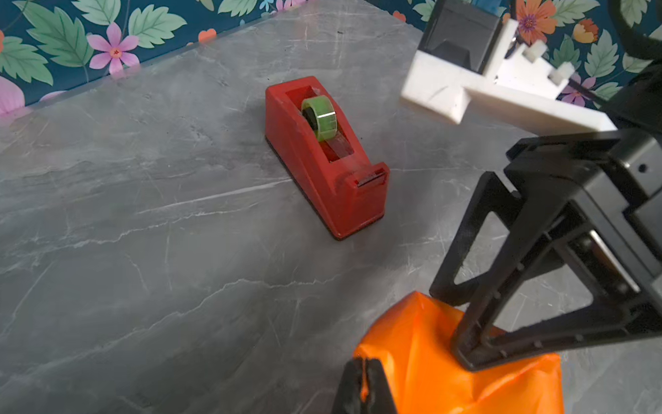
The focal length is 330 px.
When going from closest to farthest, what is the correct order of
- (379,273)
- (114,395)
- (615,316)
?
1. (615,316)
2. (114,395)
3. (379,273)

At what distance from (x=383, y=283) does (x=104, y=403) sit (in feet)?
0.684

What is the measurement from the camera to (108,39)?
0.417 meters

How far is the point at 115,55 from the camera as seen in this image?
0.432 metres

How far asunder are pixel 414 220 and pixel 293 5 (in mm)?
464

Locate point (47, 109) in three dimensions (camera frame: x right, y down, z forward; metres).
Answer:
(-0.294, -0.098, 0.384)

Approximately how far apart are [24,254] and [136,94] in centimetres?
19.9

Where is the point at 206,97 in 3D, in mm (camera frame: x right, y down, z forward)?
(-151, -128, 427)

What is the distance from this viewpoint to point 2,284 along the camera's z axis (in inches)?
10.93

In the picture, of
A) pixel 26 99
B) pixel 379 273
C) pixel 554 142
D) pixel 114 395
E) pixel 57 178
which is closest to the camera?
pixel 554 142

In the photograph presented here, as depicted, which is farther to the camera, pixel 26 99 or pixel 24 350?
pixel 26 99

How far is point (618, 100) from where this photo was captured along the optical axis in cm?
13.4

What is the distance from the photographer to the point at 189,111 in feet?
1.336

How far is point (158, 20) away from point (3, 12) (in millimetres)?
143

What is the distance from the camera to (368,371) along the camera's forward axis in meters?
0.088

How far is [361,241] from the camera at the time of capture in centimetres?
32.7

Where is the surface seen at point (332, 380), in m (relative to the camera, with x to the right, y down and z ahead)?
(0.003, 0.120, 0.257)

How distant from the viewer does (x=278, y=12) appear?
1.918 ft

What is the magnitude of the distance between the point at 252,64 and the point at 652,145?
47.1 cm

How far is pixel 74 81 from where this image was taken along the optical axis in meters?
0.418

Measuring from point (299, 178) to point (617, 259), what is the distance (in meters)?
0.278

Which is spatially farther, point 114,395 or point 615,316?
point 114,395

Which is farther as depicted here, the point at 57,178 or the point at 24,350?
the point at 57,178
